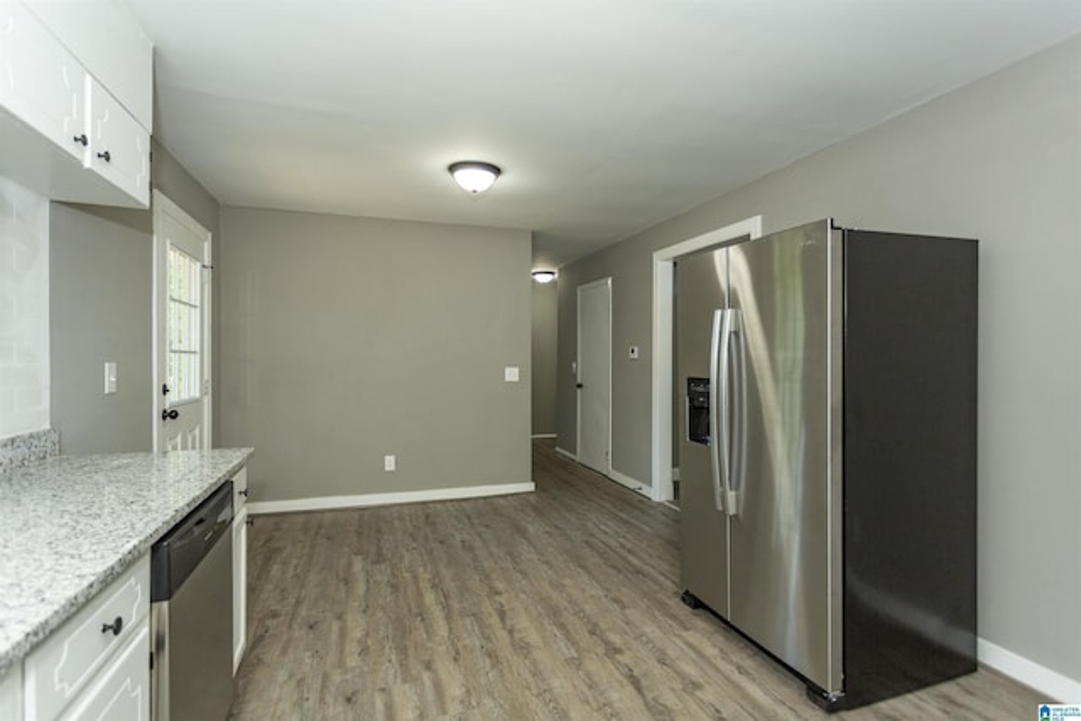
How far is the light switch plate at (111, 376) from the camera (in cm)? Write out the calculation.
Edge pixels: (110, 362), (110, 393)
Physical size: about 13.9 cm
Apparent size = 393 - 362 = 31 px
Focal length: about 560 px
Distance = focal length * physical size / apparent size = 560 * 13.9 / 31 = 251.1 cm
